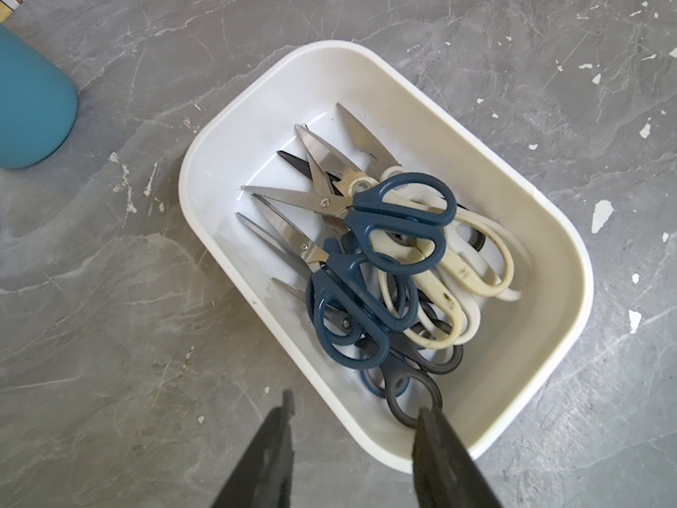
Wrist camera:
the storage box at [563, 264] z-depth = 217 mm.
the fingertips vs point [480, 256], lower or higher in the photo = Lower.
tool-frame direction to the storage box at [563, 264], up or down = Down.
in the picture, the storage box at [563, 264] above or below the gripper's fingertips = Above.
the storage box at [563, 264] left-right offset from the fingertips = Right by 124 mm.
